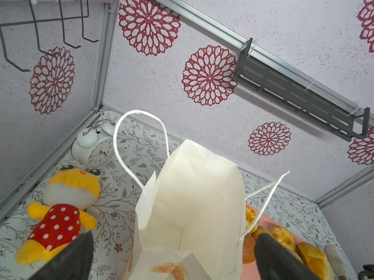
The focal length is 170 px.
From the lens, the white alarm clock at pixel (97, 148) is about 45.2 cm away.
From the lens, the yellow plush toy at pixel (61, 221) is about 31.7 cm away.
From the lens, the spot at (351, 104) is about 65.8 cm away.
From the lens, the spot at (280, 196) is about 82.8 cm away.
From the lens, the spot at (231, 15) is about 55.9 cm away.
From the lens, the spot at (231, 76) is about 66.0 cm away.
